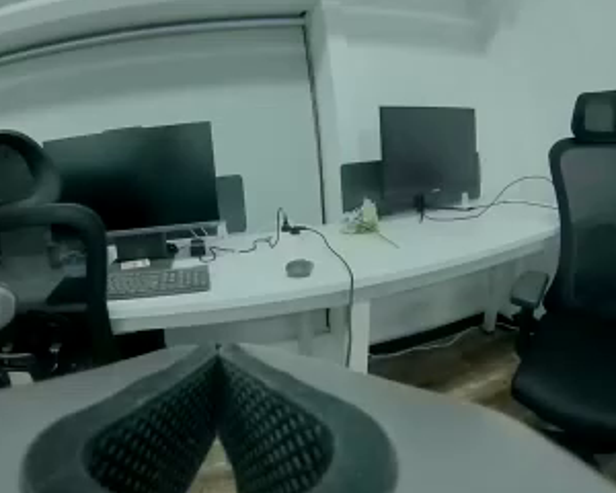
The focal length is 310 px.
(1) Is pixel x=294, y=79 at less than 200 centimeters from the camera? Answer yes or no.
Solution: Yes
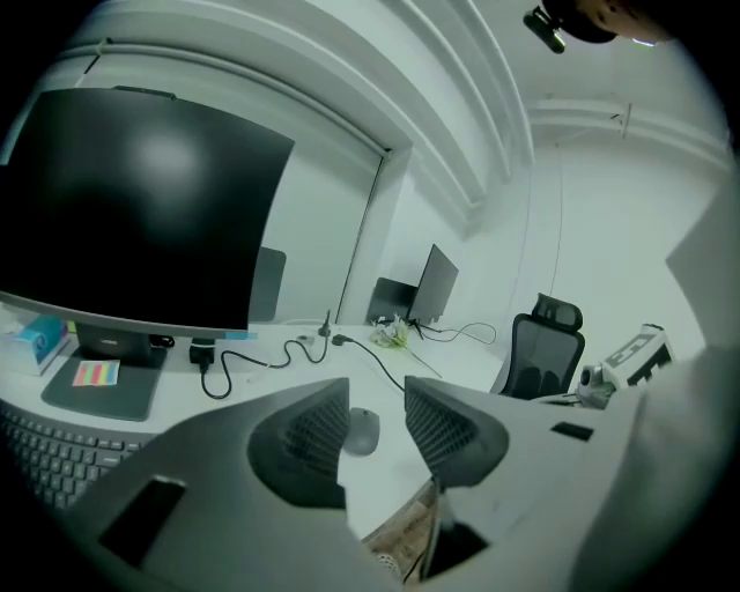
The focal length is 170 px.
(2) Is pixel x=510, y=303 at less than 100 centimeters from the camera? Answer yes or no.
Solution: No
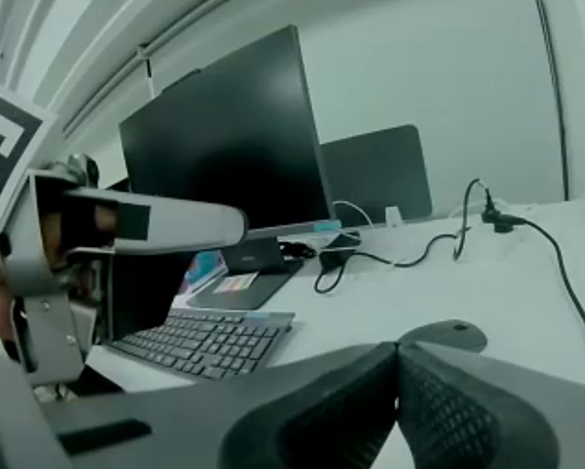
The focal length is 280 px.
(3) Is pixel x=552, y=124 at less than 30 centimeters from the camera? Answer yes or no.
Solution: No
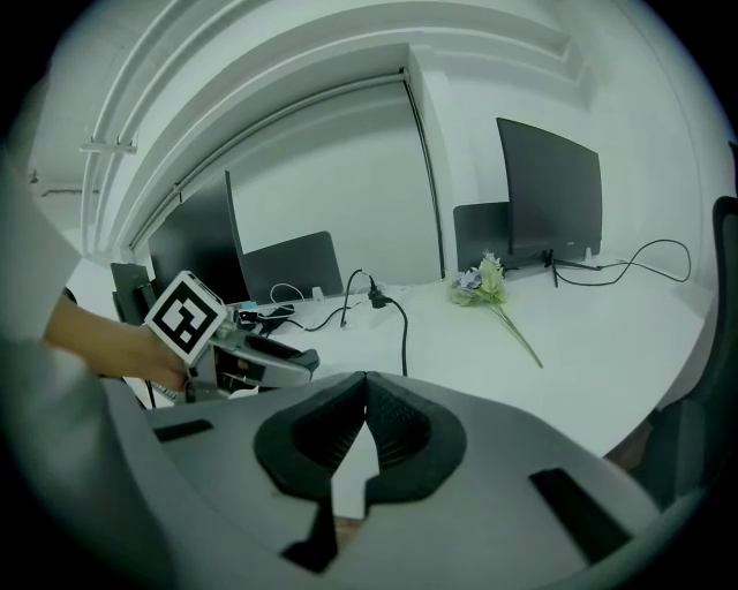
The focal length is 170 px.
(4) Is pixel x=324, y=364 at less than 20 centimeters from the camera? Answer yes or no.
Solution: No
